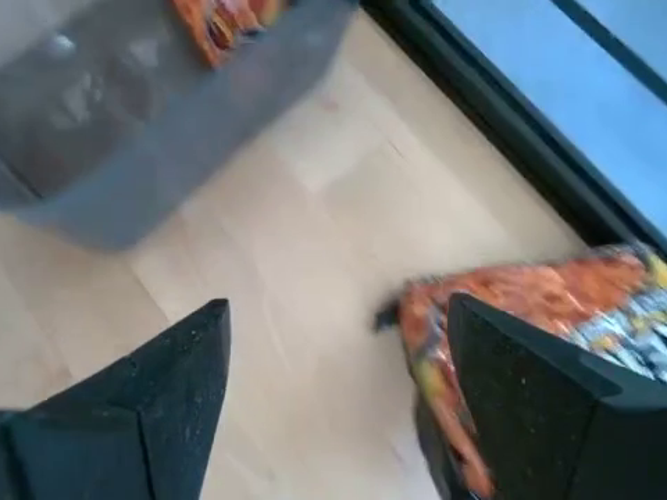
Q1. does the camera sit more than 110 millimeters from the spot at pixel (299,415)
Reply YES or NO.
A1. YES

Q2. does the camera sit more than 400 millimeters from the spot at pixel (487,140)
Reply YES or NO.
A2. NO

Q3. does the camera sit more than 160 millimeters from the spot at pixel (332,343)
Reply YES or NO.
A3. YES

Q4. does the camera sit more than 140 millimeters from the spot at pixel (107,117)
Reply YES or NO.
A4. YES

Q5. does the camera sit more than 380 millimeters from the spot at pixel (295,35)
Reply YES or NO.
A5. NO

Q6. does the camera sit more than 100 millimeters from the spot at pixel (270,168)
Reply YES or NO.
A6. YES

